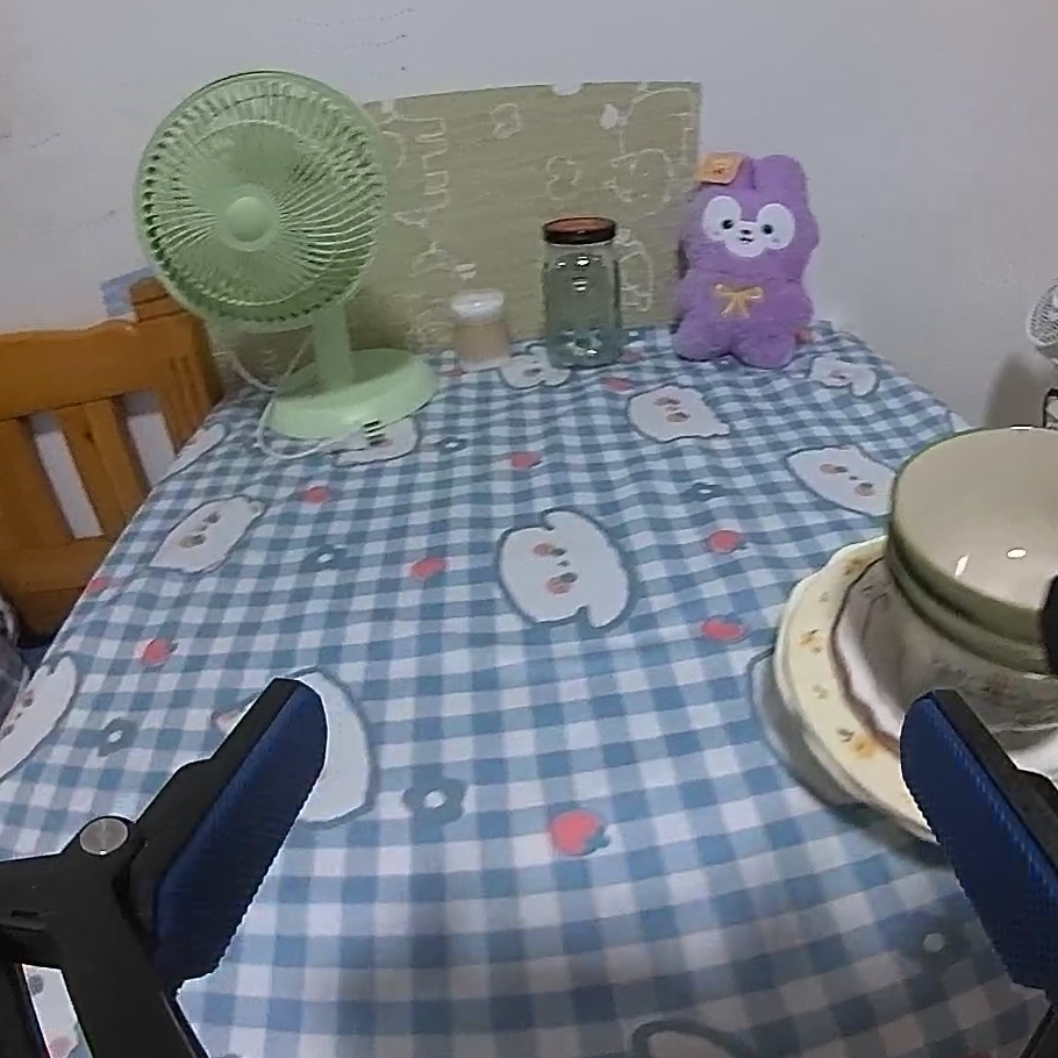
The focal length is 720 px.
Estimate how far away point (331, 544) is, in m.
0.46
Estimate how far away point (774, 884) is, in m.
0.24
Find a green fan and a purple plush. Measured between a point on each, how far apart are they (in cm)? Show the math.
Green fan: pixel (262, 183), depth: about 44.3 cm
Purple plush: pixel (752, 235), depth: about 65.7 cm
Offset in the image plane: about 39.3 cm
Depth offset = 65.7 - 44.3 = 21.4 cm
Distance = sqrt(offset in the image plane^2 + depth offset^2) = sqrt(39.3^2 + 21.4^2) = 44.7 cm
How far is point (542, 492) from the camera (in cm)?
50.7
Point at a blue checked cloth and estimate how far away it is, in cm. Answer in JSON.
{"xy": [552, 928], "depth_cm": 23.4}
